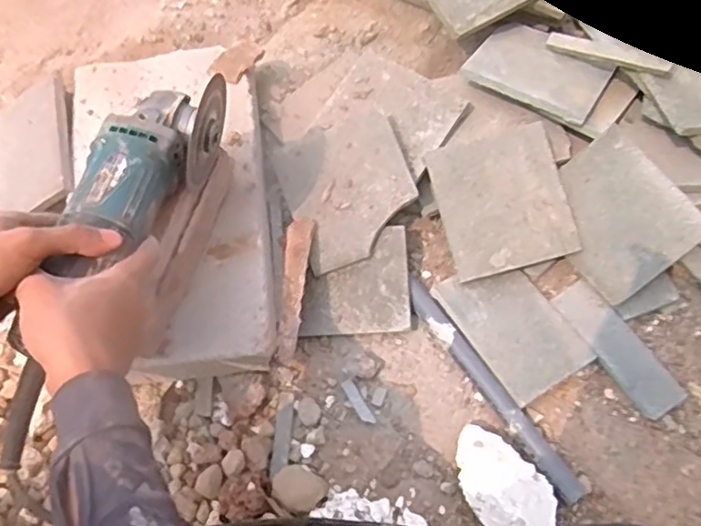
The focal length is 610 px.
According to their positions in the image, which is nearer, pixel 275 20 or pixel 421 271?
pixel 421 271

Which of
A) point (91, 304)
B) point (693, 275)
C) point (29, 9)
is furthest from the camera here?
point (29, 9)

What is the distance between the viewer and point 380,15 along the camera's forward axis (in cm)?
81.1

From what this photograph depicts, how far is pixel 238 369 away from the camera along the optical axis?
2.082 feet

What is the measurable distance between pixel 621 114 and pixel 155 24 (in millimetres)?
574

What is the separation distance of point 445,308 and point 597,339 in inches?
6.33

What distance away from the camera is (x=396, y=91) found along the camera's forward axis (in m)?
0.714

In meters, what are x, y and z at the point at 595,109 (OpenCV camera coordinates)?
(0.276, -0.173, 0.689)

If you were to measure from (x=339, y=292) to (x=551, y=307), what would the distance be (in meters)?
0.229

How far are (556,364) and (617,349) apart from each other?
0.067 metres

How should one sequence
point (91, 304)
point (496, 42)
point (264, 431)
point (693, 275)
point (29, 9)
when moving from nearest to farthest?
point (91, 304)
point (264, 431)
point (693, 275)
point (496, 42)
point (29, 9)

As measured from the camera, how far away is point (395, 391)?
638mm

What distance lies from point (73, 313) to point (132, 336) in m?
0.055

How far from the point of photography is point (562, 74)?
2.360 feet

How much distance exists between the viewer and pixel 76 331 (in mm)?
376

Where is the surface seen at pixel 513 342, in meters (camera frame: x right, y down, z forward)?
(0.167, 0.082, 0.628)

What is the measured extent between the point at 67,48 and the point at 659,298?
763mm

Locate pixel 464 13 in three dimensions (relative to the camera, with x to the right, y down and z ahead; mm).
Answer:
(134, -293, 718)

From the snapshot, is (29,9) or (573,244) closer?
(573,244)

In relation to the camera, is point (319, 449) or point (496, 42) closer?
point (319, 449)

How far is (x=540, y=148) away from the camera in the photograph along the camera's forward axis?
0.666 m

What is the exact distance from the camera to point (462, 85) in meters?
0.744

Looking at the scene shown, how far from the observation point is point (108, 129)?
485 millimetres
